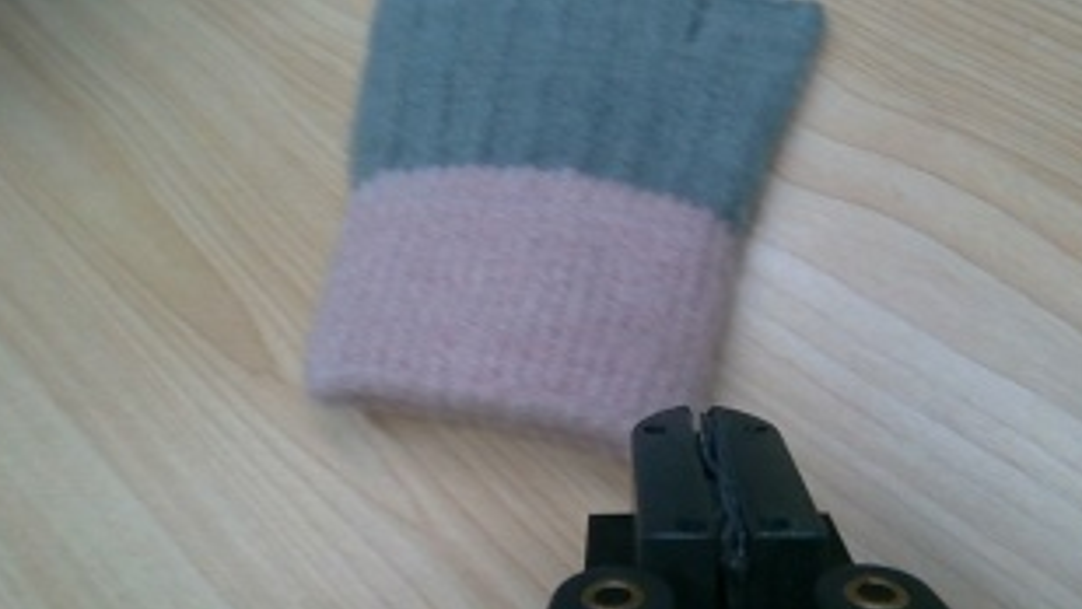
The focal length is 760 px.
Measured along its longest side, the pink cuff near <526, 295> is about 0.086 meters.
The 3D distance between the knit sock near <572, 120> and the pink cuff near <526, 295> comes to 0.044 meters.
